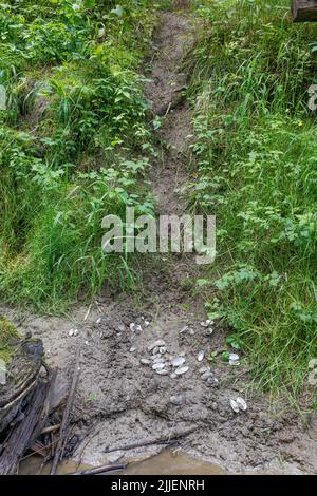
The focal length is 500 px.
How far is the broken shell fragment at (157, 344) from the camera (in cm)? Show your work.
Edges: (147, 347), (164, 341)
Real size ≈ 11.1 cm
Size in the image = √((164 − 147)² + (347 − 341)²) = 18 px
Depth = focal length × real size / size in the image = 500 × 11.1 / 18 = 308.3 cm
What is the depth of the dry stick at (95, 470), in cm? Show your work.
Edges: (70, 473), (123, 469)
Real size ≈ 26.1 cm
Size in the image = √((123 − 70)² + (473 − 469)²) = 53 px
Depth = focal length × real size / size in the image = 500 × 26.1 / 53 = 246.2 cm
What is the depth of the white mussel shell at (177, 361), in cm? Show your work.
Edges: (171, 361), (185, 361)
Real size ≈ 8.4 cm
Size in the image = 185 − 171 = 14 px
Depth = focal length × real size / size in the image = 500 × 8.4 / 14 = 300.0 cm
